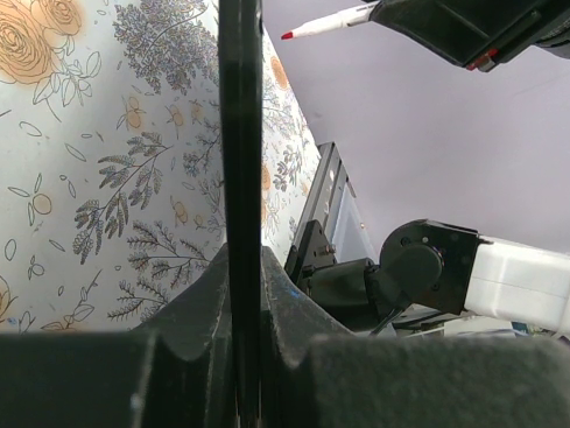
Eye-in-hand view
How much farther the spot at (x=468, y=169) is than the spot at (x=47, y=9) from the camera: 0.433 metres.
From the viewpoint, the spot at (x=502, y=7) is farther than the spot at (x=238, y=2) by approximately 0.207 metres.
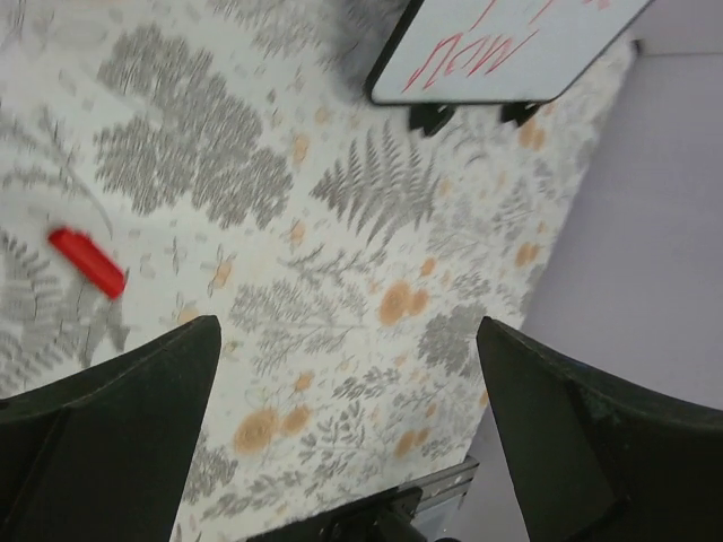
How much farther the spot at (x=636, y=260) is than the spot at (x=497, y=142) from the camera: 0.202 metres.
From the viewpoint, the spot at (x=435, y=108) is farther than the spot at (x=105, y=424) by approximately 0.258 metres.
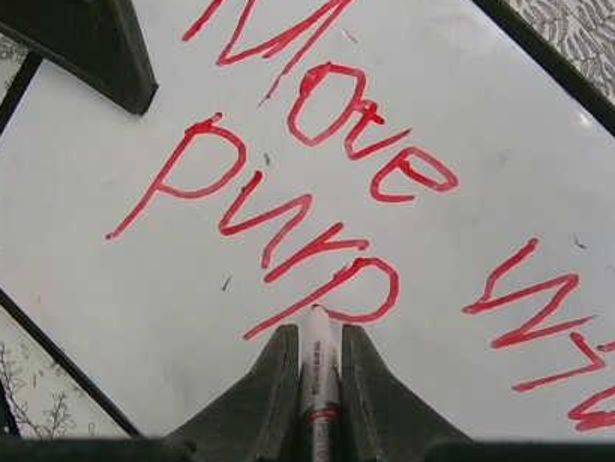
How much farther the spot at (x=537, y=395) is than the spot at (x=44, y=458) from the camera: 0.144 metres.
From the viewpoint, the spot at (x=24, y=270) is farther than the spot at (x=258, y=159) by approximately 0.044 metres.
